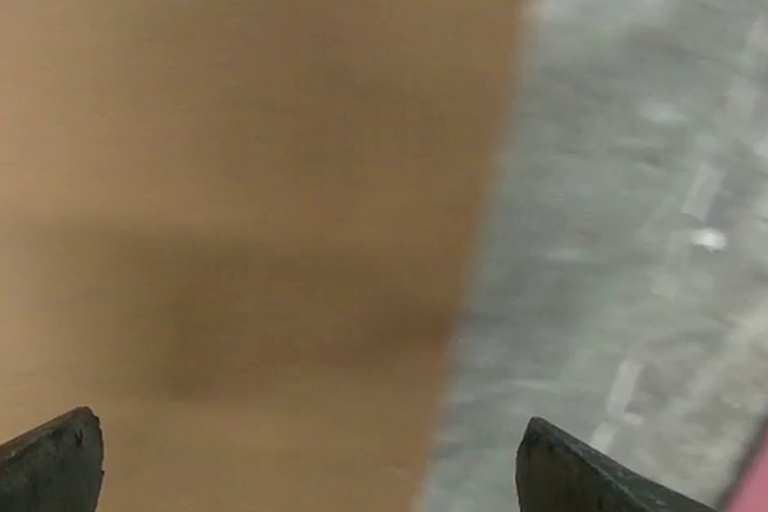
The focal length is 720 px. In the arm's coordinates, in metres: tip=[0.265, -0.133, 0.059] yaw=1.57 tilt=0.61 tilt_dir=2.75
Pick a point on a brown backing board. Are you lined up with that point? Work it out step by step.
Brown backing board: pixel (60, 174)
Going straight down, the gripper lands at: (270, 350)
Gap right in the picture ~ -0.049 m
Gap up in the picture ~ 0.048 m
Picture right, in the arm's axes = (cos(yaw), sin(yaw)) = (cos(1.57), sin(1.57)) = (0.001, 1.000)
Picture up, in the arm's axes = (-sin(yaw), cos(yaw)) = (-1.000, 0.001)
Move = gap right * picture right + gap up * picture up = -0.049 * (0.001, 1.000) + 0.048 * (-1.000, 0.001) = (-0.048, -0.049) m
Goal = tip + move = (0.265, -0.133) + (-0.048, -0.049) = (0.217, -0.182) m
Distance to move = sqrt((-0.048)**2 + (-0.049)**2) = 0.069 m
Lined up (within 0.02 m)? 0.069 >= 0.02, so no
